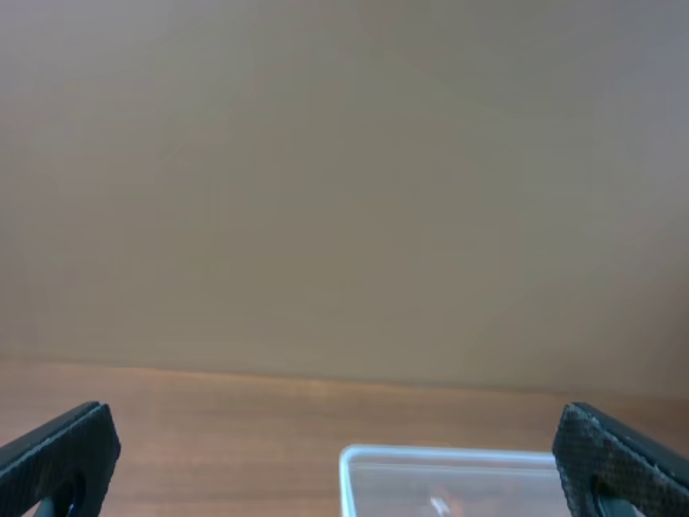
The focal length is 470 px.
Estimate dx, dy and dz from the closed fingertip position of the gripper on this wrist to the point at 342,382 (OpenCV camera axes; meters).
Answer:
(-0.001, 0.151, 0.598)

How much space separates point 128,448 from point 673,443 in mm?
729

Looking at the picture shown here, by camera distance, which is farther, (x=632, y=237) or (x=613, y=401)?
(x=613, y=401)

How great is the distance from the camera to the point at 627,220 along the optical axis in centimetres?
67.8

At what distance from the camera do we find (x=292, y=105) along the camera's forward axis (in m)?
0.568

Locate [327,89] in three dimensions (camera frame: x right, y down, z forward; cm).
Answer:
(-2.0, -20.5, 56.8)

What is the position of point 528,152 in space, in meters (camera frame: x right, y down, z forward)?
(0.248, -0.142, 0.627)

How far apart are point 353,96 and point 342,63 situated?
4.0cm

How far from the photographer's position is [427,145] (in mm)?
606

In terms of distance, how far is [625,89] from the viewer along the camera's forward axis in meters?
0.618

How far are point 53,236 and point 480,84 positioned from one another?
0.572 m

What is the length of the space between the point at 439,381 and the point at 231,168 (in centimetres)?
43.9

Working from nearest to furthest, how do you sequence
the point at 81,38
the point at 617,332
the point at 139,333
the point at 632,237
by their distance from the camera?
the point at 81,38 < the point at 139,333 < the point at 632,237 < the point at 617,332

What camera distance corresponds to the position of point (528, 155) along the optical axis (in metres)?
0.628

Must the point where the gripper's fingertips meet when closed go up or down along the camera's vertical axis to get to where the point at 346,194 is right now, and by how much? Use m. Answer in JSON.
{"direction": "up", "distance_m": 0.118}

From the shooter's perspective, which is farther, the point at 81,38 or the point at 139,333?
the point at 139,333

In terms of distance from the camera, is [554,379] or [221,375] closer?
[221,375]

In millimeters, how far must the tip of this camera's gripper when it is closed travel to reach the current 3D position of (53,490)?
50

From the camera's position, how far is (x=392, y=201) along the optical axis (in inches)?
24.53

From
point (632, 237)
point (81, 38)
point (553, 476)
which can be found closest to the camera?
point (553, 476)

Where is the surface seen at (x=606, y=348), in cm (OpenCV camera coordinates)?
(41.9, 14.3, 74.3)

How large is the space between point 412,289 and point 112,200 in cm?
41.3

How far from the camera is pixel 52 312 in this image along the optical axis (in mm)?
610

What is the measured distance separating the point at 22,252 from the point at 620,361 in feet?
2.926

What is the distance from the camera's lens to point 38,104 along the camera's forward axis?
0.532 meters

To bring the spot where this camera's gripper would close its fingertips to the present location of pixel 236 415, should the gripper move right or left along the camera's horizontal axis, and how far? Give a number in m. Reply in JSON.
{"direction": "left", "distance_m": 0.132}

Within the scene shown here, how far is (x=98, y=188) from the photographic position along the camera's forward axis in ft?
1.870
